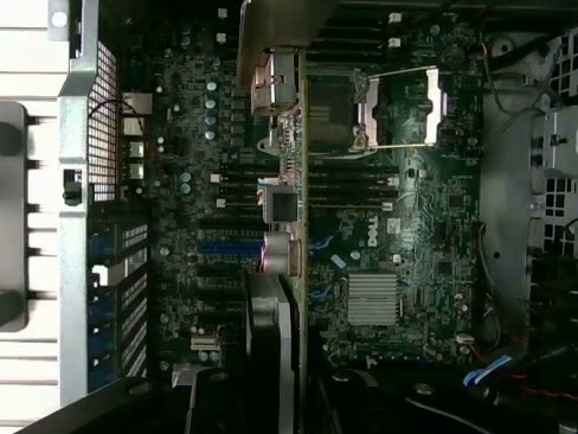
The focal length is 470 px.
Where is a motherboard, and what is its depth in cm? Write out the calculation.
Location: (377, 150)
Edge pixels: (126, 194), (477, 190)
Size in the image = √((477 − 126)² + (194 − 190)²) = 351 px
Real size ≈ 30.4 cm
Depth = focal length × real size ÷ size in the image = 470 × 30.4 ÷ 351 = 40.7 cm
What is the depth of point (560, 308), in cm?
34.1
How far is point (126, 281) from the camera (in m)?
0.325
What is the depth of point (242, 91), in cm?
39.8
